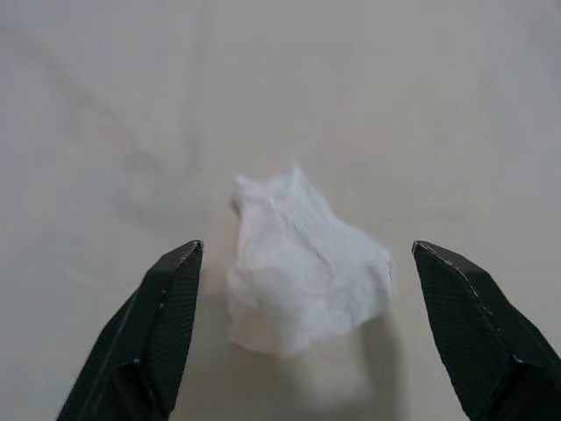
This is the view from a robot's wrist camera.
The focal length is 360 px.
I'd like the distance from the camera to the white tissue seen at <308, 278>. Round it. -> ~6 inches
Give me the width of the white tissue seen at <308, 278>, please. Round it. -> ~3 inches
